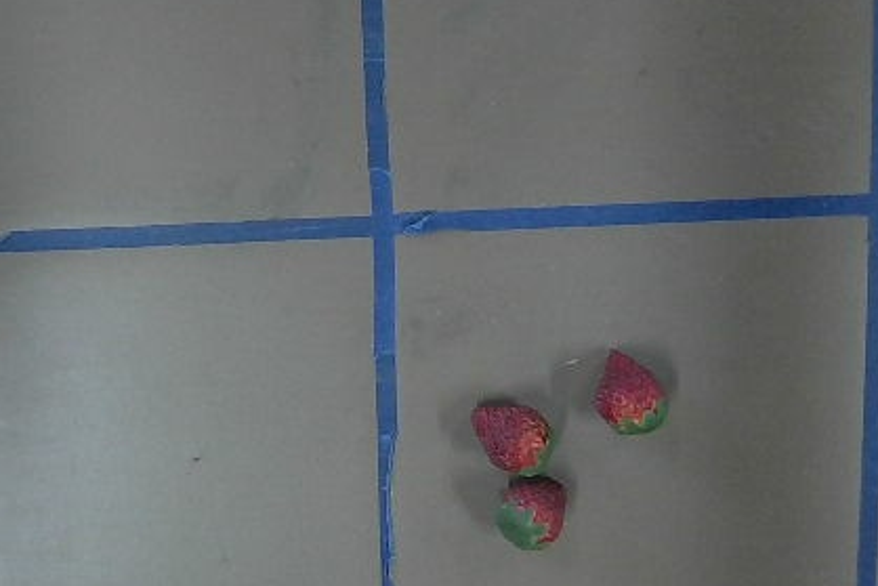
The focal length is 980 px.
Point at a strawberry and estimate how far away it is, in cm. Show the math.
Pixel: (633, 400)
Endpoints: (603, 375), (659, 423)
Span in the image = √((659 − 603)² + (423 − 375)²) = 74 px
Real span ≈ 3.2 cm
Distance = focal length × real span ÷ span in the image = 980 × 3.2 ÷ 74 = 42.4 cm
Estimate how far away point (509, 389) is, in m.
0.47
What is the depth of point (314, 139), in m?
0.45
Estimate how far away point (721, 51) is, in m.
0.45
